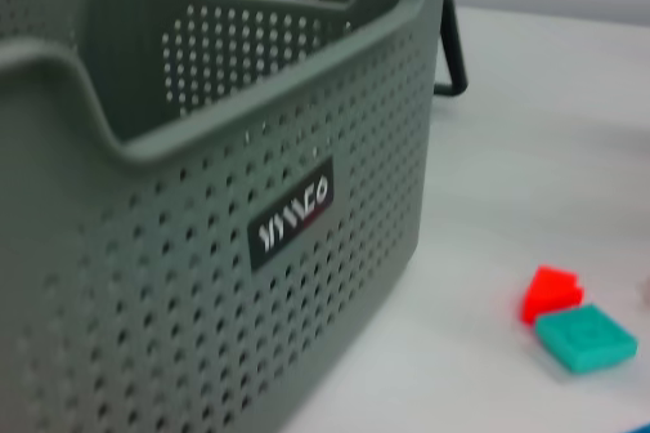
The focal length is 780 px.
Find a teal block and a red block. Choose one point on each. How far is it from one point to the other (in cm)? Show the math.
Teal block: pixel (588, 338), depth ≈ 35.9 cm
Red block: pixel (550, 294), depth ≈ 38.5 cm
Gap across the image ≈ 1.7 cm
Depth gap = 38.5 - 35.9 = 2.6 cm
Total distance = √(gap across the image² + depth gap²) = √(1.7² + 2.6²) = 3.1 cm
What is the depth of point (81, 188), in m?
0.198
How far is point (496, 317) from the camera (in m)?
0.395
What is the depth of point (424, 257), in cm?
44.8
